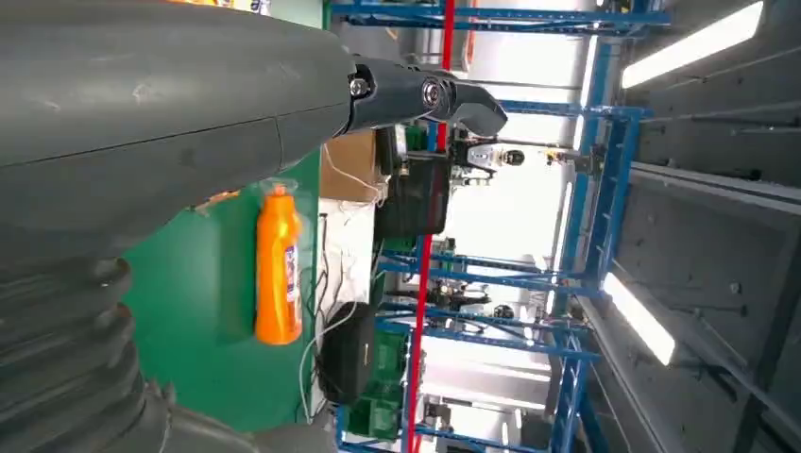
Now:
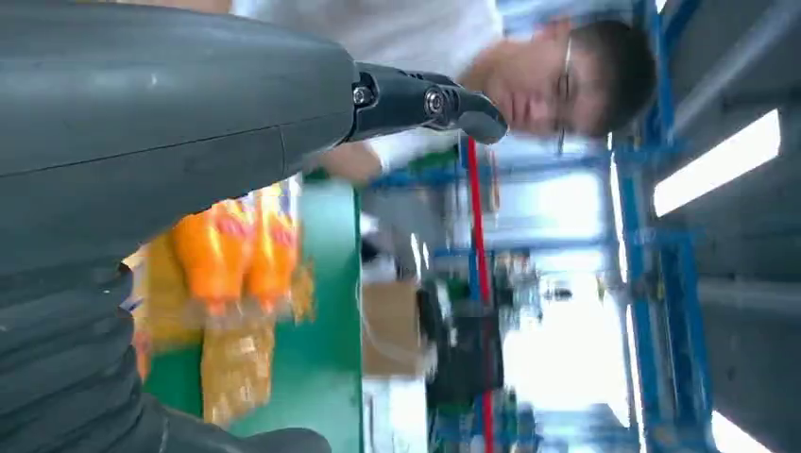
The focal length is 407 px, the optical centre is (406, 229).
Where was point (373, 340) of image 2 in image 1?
[331, 163]
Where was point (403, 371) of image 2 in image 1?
[355, 199]
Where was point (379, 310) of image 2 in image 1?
[338, 136]
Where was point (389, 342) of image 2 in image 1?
[346, 167]
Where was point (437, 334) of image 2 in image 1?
[390, 171]
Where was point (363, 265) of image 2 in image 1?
hidden
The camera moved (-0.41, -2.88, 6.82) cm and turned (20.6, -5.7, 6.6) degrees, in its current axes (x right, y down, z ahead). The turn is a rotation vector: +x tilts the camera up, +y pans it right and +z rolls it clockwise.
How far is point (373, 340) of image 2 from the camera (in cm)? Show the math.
In image 1: (331, 163)
Lens distortion: small
Corrected for the turn = (331, 163) rotated by (-20.6, 5.7, -6.6) degrees = (374, 317)
Shift in y = 317 - 340 = -23 px
Pixels from centre = 317 - 229 = 88 px
Depth = (focal length * move down - pixels from centre * move ahead) / shift = (407 * (-2.88) - 88 * 6.82) / (-23) = (-1172.16 - 600.16) / (-23) = -1772.32 / (-23) = 77.1 cm
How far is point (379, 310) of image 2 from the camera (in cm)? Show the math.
In image 1: (338, 136)
Lens distortion: small
Corrected for the turn = (338, 136) rotated by (-20.6, 5.7, -6.6) degrees = (378, 290)
Shift in y = 290 - 310 = -20 px
Pixels from centre = 290 - 229 = 61 px
Depth = (focal length * move down - pixels from centre * move ahead) / shift = (407 * (-2.88) - 61 * 6.82) / (-20) = (-1172.16 - 416.02) / (-20) = -1588.18 / (-20) = 79.4 cm
